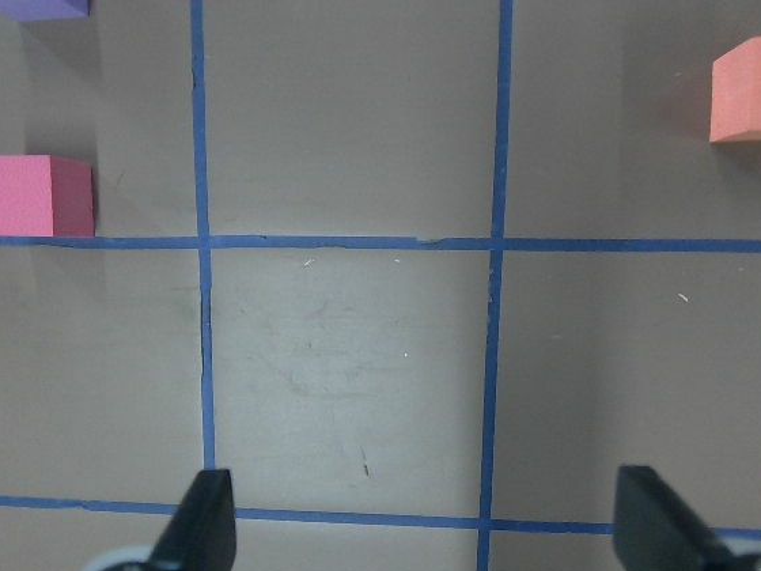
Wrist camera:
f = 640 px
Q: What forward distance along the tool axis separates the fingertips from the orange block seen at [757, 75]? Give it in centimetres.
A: Roughly 30.2 centimetres ahead of the tips.
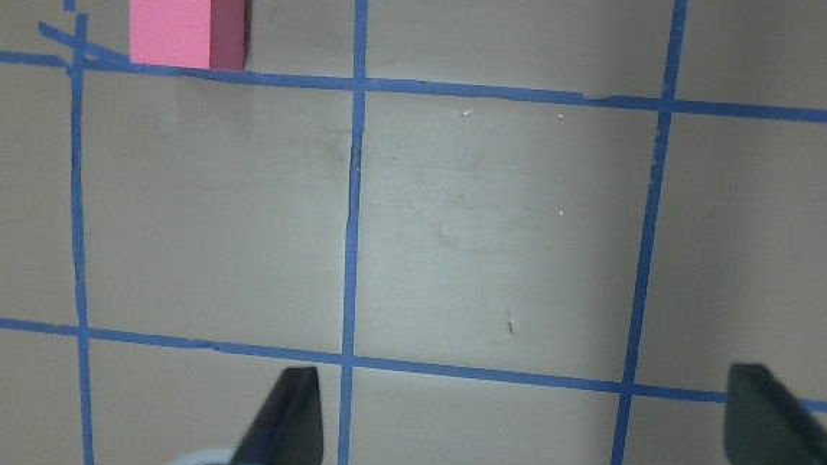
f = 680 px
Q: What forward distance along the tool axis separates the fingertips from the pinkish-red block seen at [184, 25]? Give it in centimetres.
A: Roughly 34.5 centimetres ahead of the tips.
